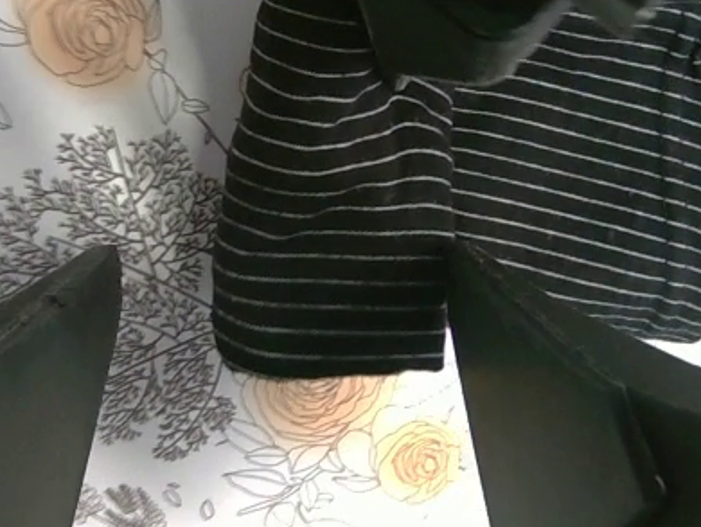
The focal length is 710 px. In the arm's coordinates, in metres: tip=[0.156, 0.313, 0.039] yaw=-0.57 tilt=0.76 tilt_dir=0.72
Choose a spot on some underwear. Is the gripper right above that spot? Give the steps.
Underwear: pixel (335, 254)
Spot straight below the gripper: (283, 262)
Offset right in the picture ≈ 0.008 m
Offset up in the picture ≈ 0.005 m
Picture right, in the arm's axes = (cos(yaw), sin(yaw)) = (cos(-0.57), sin(-0.57)) = (0.842, -0.540)
Picture up, in the arm's axes = (-sin(yaw), cos(yaw)) = (0.540, 0.842)
Move = offset right × picture right + offset up × picture up = 0.008 × (0.842, -0.540) + 0.005 × (0.540, 0.842) = (0.009, 0.000) m
Target = tip + move = (0.156, 0.313) + (0.009, 0.000) = (0.165, 0.313) m
Length of the move = √(0.009² + 0.000²) = 0.009 m
Lined up (within 0.02 m)? 0.009 < 0.02, so yes
